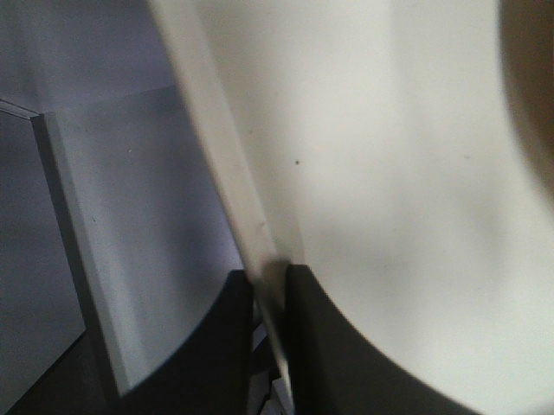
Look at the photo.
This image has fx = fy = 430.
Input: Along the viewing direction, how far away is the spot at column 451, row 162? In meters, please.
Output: 0.135 m
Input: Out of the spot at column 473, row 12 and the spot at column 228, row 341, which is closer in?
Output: The spot at column 228, row 341
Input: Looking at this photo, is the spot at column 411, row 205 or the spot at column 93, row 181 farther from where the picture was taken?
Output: The spot at column 93, row 181
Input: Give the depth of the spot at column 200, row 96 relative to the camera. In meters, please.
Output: 0.125 m
